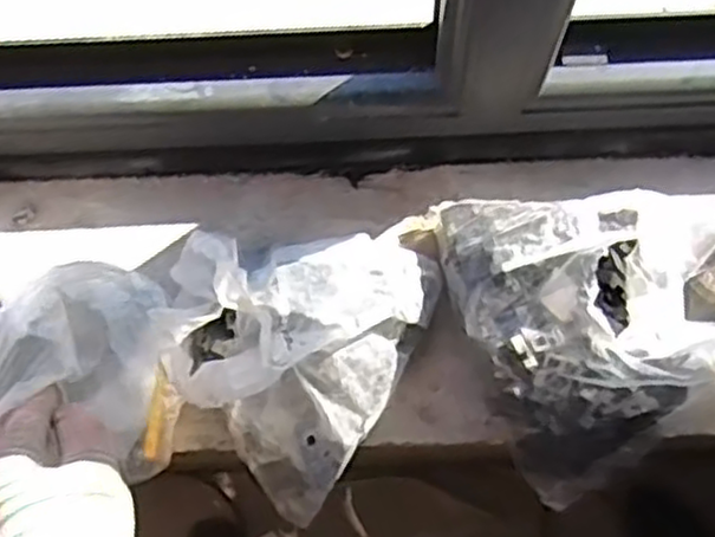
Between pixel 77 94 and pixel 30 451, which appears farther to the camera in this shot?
pixel 77 94

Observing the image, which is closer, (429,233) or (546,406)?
(546,406)

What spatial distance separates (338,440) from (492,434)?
0.109 meters

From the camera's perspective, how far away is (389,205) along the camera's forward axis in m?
0.622

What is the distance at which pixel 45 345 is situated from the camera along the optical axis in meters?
0.498

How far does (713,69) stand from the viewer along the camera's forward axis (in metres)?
0.564

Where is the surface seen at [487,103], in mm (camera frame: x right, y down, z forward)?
(86, -109, 553)

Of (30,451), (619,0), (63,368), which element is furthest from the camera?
(619,0)

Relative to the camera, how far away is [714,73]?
0.559 meters

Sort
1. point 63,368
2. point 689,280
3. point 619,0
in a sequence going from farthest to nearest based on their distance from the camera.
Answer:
1. point 619,0
2. point 689,280
3. point 63,368

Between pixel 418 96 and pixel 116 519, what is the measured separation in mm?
331

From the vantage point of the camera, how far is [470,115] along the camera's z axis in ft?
1.874

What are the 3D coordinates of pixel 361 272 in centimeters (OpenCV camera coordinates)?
(0.2, 0.3, 55.1)

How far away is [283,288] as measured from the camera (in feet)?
1.652

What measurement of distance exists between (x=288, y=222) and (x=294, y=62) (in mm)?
118

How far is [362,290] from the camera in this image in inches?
20.89

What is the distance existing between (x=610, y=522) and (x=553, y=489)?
30.73 inches

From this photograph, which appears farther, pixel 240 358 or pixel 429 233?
pixel 429 233

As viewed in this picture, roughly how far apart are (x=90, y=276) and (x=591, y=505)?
97.5 cm

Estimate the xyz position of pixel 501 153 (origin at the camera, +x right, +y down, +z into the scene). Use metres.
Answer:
(0.107, -0.085, 0.621)

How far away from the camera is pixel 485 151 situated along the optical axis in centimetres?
62.2

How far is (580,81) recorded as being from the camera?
0.561m

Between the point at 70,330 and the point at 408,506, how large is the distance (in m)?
1.901
